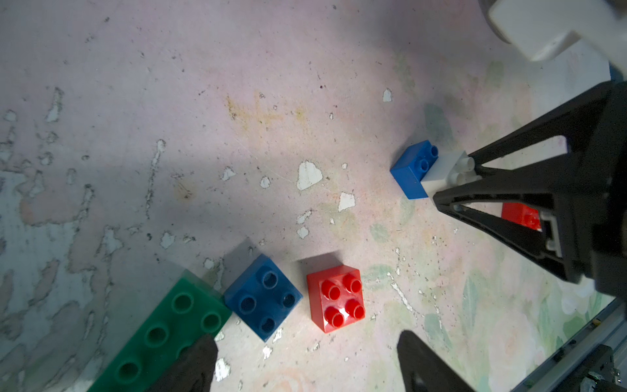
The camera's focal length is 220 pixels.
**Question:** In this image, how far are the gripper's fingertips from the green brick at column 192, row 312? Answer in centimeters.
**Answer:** 5.6 centimeters

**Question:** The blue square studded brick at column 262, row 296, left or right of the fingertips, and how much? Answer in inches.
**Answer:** Left by 0.9 inches

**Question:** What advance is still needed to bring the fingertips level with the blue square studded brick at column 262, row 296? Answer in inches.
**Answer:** 1.0 inches

